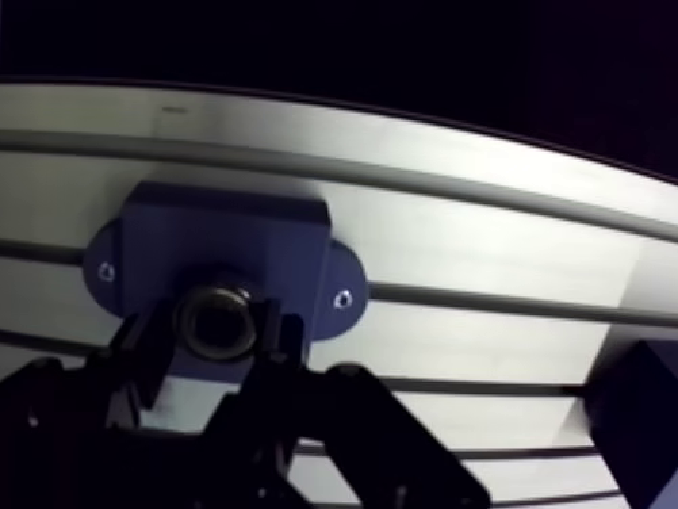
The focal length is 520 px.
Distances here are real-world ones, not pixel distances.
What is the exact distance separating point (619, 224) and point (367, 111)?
136 mm

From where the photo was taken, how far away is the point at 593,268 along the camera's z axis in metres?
0.229

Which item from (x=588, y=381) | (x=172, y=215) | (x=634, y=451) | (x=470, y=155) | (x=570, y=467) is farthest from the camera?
(x=570, y=467)

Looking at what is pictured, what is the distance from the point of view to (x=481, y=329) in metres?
0.237

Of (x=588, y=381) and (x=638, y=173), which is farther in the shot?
(x=588, y=381)

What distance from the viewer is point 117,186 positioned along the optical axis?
0.193 m

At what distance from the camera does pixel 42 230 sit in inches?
7.73

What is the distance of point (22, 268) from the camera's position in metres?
0.203

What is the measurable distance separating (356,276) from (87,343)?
0.428 ft

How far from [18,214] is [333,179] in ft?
0.447

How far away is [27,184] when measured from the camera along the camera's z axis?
0.187 m

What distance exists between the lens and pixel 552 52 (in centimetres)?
18.7

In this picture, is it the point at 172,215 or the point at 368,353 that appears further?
the point at 368,353

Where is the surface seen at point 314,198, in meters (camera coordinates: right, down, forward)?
(-0.009, -0.022, 0.203)

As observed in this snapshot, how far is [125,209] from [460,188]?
13.3cm

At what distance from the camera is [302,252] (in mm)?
185

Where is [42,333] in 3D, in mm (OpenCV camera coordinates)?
(-141, 37, 216)

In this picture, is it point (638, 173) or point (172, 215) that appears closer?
point (172, 215)

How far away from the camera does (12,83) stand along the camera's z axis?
169mm

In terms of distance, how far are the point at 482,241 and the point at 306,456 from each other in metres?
0.146

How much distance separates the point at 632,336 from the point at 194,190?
0.236 meters

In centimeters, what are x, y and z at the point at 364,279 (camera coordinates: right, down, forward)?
(1.0, 1.0, 21.0)

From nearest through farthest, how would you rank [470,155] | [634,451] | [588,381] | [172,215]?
[172,215], [470,155], [634,451], [588,381]
